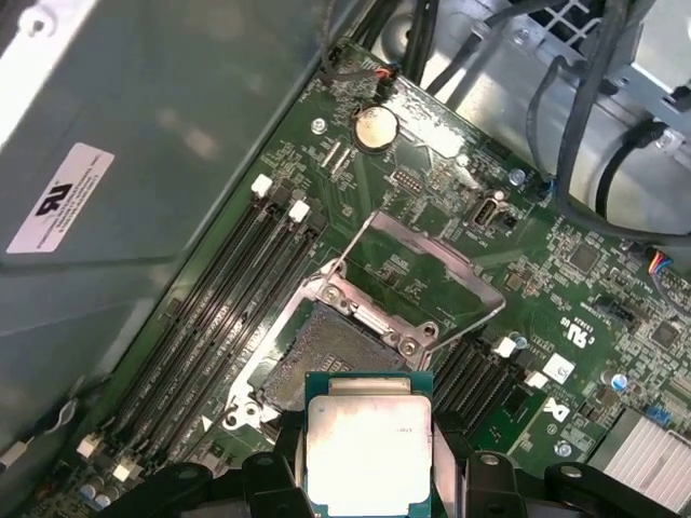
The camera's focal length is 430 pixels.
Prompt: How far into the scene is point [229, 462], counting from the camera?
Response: 9 inches

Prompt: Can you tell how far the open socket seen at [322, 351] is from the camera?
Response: 8 inches

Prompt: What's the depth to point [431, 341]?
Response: 8 inches

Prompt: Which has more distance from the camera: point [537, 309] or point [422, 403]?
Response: point [537, 309]

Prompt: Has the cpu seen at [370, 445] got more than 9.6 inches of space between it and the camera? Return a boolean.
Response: false

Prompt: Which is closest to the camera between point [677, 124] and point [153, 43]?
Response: point [153, 43]

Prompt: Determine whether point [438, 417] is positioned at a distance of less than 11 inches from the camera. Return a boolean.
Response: true

